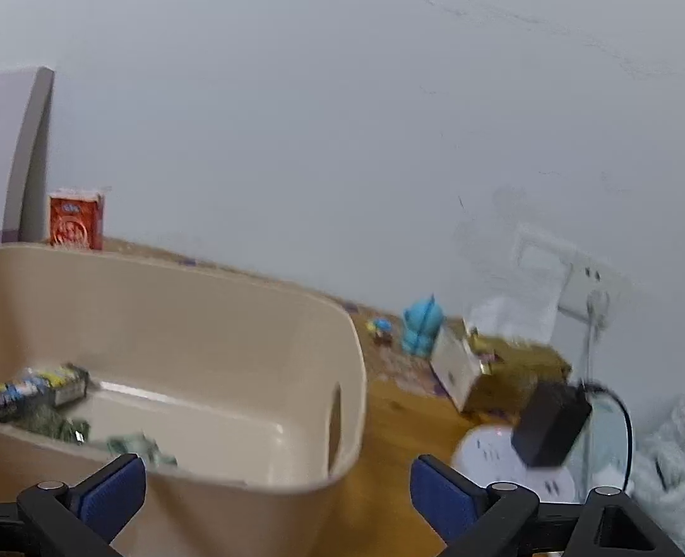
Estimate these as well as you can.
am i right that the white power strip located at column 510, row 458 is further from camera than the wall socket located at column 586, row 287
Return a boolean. False
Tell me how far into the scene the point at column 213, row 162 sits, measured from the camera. 66.5 cm
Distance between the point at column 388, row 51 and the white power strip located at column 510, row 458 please 50.7 cm
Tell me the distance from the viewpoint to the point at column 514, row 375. 46.1 cm
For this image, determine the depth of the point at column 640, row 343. 60.9 cm
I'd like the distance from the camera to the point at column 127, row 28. 62.4 cm
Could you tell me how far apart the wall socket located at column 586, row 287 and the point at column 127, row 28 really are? 79.0 cm
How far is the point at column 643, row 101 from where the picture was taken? 52.3 cm
